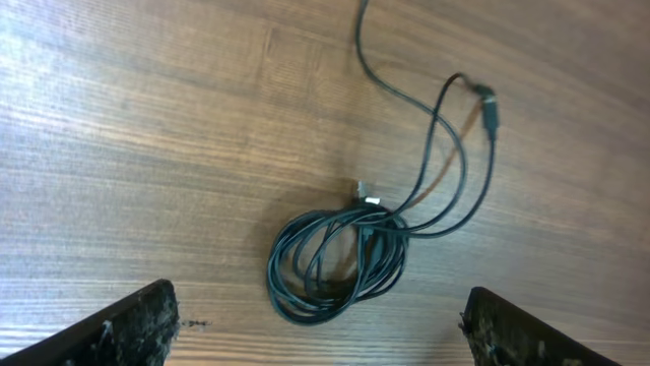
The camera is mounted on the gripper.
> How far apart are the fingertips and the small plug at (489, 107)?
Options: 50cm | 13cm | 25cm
25cm
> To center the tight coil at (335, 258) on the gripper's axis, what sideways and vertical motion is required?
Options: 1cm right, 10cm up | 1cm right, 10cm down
1cm right, 10cm down
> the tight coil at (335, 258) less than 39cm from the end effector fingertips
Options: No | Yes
Yes
